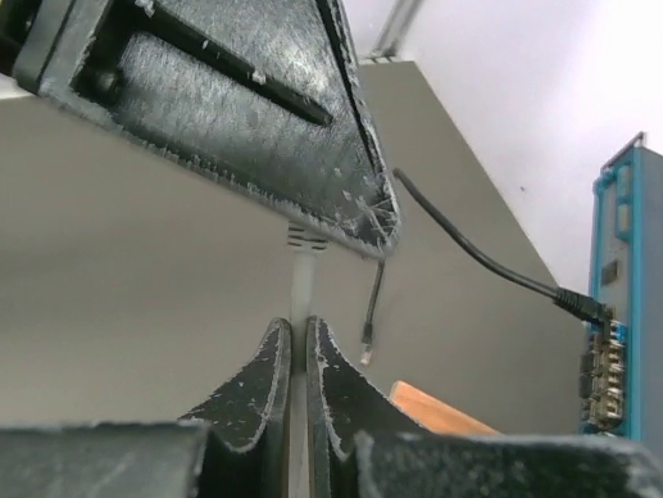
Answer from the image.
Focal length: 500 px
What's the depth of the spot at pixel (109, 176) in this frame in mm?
~557 mm
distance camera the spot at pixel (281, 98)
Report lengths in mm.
~107 mm
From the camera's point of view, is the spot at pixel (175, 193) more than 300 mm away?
yes
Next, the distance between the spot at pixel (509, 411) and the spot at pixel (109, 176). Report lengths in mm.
~525 mm
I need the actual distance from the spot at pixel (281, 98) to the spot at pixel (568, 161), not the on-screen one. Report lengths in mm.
~632 mm
